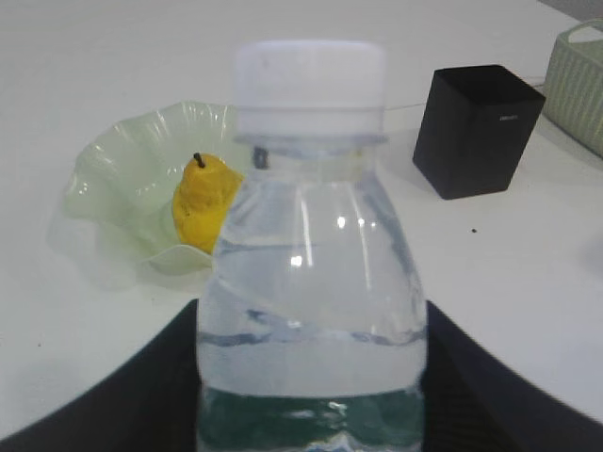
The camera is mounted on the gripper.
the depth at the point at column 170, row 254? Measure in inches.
13.1 inches
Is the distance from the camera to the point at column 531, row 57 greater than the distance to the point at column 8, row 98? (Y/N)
Y
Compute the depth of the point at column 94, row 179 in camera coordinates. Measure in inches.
15.2 inches
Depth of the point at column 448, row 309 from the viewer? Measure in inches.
13.4 inches
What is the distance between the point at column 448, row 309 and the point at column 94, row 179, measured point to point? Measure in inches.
11.8 inches
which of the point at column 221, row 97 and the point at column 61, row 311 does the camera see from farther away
The point at column 221, row 97
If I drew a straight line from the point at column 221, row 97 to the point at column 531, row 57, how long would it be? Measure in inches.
18.7 inches
